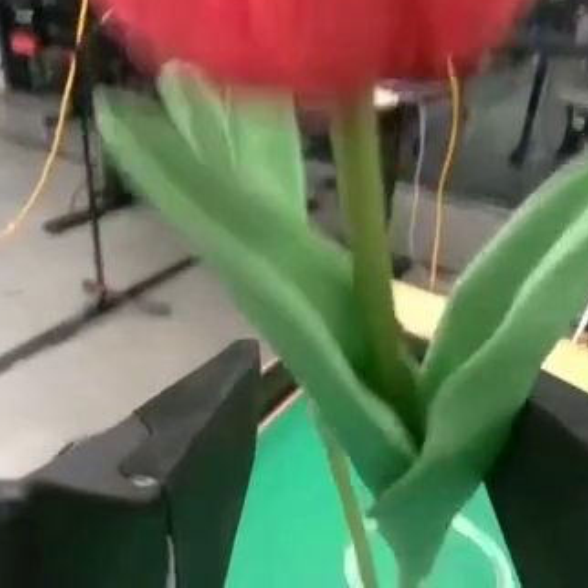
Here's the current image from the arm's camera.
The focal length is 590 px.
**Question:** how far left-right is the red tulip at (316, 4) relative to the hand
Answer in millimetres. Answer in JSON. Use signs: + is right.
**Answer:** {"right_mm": -10}

